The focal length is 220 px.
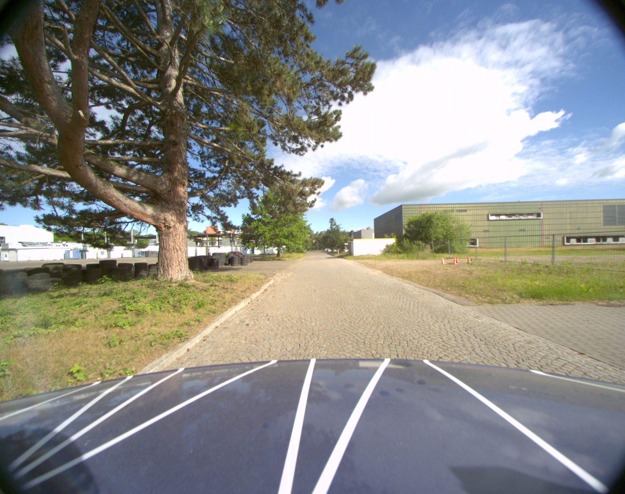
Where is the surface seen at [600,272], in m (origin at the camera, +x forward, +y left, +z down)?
(9.99, -13.03, 1.04)

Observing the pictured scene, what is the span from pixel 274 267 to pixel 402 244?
21758 millimetres

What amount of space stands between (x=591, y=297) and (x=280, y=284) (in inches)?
405

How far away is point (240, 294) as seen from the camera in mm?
7595

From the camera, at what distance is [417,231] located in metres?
32.5

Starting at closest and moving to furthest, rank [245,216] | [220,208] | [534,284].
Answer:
[534,284], [220,208], [245,216]

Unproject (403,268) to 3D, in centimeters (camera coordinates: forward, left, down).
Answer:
(1594, -651, 136)

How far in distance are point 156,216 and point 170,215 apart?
412 millimetres

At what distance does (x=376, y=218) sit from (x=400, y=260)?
45977mm

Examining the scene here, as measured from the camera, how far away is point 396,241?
108ft

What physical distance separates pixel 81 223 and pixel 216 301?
29.4ft

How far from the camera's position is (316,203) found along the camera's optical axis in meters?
14.4

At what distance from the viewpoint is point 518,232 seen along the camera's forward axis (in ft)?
151

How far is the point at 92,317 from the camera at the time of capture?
494cm

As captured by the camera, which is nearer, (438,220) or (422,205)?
(438,220)

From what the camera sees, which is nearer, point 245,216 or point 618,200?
point 245,216

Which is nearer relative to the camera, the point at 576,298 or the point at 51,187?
the point at 576,298

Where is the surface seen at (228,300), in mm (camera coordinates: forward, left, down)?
(6714, 2604, 1550)

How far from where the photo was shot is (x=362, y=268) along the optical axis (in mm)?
16648

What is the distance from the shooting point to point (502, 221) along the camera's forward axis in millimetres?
46113

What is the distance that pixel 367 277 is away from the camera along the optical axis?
11.7 m

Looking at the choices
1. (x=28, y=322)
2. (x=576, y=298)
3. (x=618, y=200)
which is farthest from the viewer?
(x=618, y=200)

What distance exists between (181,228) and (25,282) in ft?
20.3
